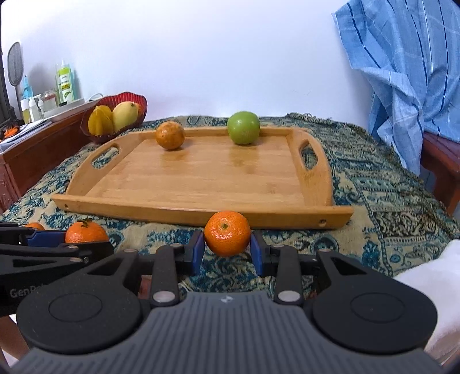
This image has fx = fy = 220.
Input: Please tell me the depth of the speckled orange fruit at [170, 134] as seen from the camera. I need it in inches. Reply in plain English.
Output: The speckled orange fruit at [170, 134] is at a depth of 13.7 inches.
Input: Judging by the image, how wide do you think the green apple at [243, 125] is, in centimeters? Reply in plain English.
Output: The width across the green apple at [243, 125] works out to 5.5 centimeters.
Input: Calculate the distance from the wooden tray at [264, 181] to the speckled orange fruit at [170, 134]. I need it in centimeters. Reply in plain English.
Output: The 3D distance between the wooden tray at [264, 181] and the speckled orange fruit at [170, 134] comes to 18.2 centimeters.
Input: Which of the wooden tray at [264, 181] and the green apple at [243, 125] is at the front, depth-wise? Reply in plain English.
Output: Between the wooden tray at [264, 181] and the green apple at [243, 125], the one that comes first in depth is the wooden tray.
